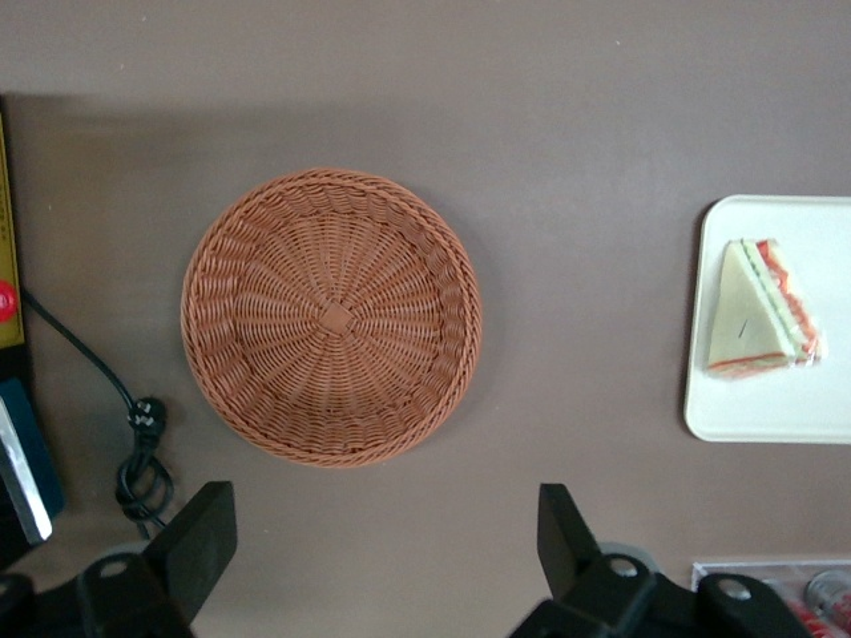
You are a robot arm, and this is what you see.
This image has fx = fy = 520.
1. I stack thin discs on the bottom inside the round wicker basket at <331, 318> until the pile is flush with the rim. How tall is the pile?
4.6 centimetres
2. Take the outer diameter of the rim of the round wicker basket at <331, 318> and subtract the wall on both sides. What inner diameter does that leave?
27.6 centimetres
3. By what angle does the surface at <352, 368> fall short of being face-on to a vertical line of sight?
2°
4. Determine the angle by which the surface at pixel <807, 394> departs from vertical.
89°
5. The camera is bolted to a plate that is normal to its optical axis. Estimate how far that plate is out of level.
7°
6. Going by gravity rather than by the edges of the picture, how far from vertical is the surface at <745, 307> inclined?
1°
